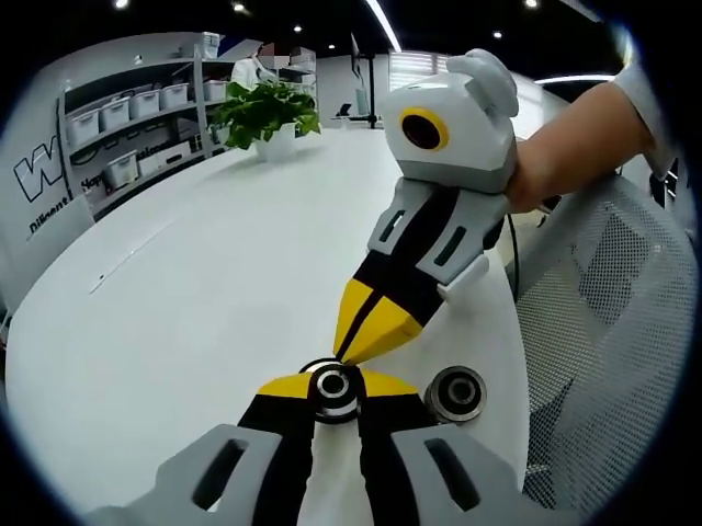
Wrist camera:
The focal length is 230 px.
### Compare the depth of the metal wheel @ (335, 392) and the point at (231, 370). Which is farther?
the point at (231, 370)

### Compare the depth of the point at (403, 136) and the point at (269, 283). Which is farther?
the point at (269, 283)

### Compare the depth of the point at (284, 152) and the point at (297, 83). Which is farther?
the point at (297, 83)

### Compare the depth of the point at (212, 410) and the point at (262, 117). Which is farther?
the point at (262, 117)

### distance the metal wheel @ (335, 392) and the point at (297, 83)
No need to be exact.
The distance is about 171 inches.

